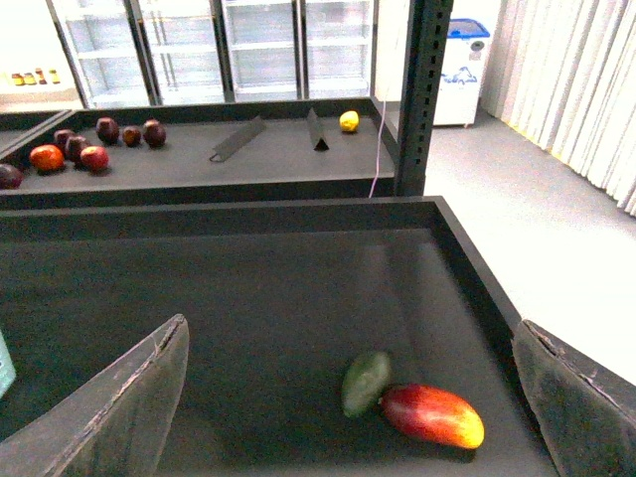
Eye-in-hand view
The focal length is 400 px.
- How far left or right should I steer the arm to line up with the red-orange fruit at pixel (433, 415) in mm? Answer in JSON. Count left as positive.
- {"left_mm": -125}
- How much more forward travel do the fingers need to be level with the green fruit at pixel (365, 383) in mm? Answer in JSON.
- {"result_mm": 265}
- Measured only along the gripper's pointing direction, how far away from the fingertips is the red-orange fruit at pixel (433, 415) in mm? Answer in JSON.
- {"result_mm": 219}
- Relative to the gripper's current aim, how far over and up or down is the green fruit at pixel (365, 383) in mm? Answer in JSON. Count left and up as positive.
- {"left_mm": -50, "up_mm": -330}
